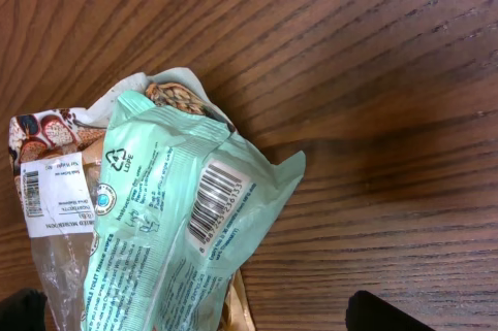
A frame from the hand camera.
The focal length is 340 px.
Determine how far the end effector tips are from the white barcode label at (224,181). Answer in inches. -> 1.5 inches.
How far does the hand have to reach forward to get level with the mint-green packet? Answer in inches. -> 1.3 inches.
To center the gripper's aim on the mint-green packet, which vertical direction in the camera picture? -> Up.
